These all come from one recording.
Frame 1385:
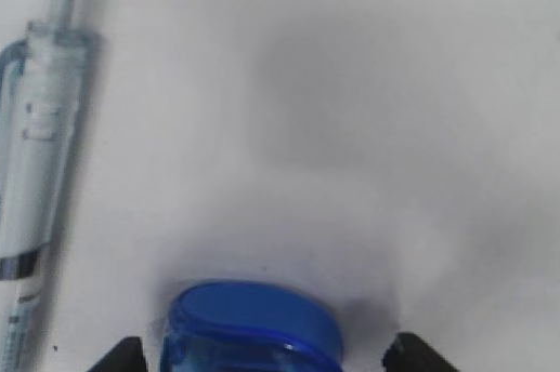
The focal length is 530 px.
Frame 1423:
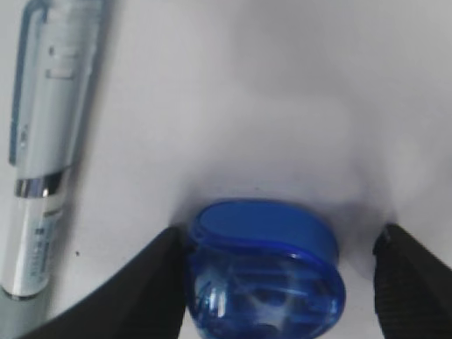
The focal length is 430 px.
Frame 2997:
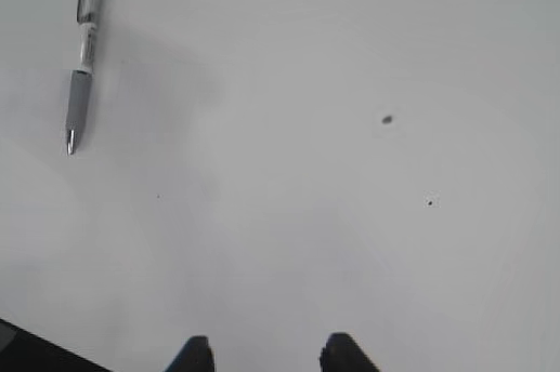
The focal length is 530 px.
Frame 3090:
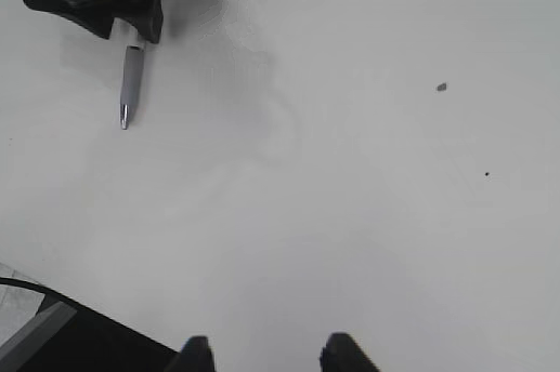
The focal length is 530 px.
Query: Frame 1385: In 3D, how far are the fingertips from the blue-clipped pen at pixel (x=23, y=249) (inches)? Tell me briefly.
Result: 2.2 inches.
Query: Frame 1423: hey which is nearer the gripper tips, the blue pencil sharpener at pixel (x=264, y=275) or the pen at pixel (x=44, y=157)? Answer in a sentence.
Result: Closest is the blue pencil sharpener.
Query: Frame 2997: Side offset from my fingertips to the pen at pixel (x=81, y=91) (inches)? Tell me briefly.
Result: 4.6 inches left.
